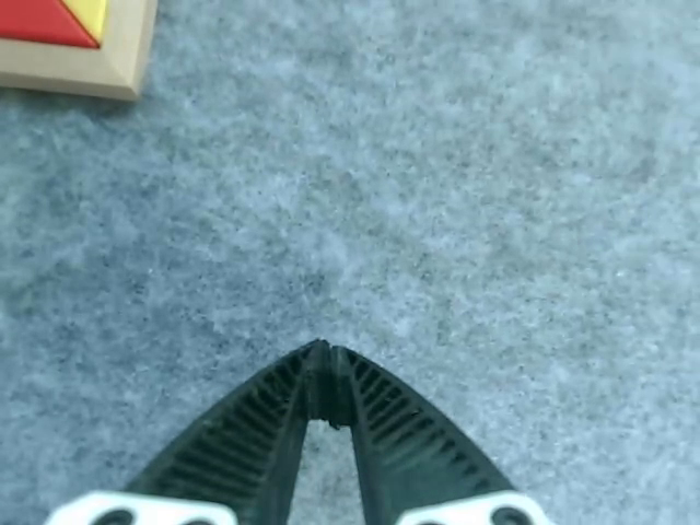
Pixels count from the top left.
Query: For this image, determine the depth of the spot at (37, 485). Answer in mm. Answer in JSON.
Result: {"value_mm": 123}
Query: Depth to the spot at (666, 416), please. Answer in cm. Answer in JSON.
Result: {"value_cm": 13.8}
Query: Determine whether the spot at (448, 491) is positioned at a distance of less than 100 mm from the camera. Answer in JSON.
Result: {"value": true}
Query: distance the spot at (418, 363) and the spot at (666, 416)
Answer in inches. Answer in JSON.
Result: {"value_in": 2.8}
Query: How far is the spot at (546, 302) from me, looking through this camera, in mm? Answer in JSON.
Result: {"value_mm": 139}
